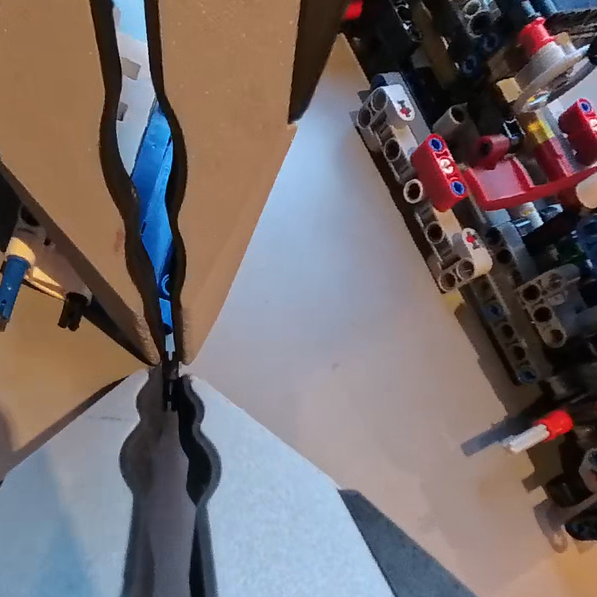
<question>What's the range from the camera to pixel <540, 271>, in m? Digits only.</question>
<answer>0.225</answer>
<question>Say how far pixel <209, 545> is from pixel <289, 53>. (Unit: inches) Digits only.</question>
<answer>3.4</answer>
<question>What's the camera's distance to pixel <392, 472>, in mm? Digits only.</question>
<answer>175</answer>
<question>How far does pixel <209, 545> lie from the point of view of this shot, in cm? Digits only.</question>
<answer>7.8</answer>
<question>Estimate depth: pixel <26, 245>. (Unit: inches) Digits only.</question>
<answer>5.4</answer>
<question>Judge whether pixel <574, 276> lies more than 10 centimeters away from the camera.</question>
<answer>Yes.</answer>
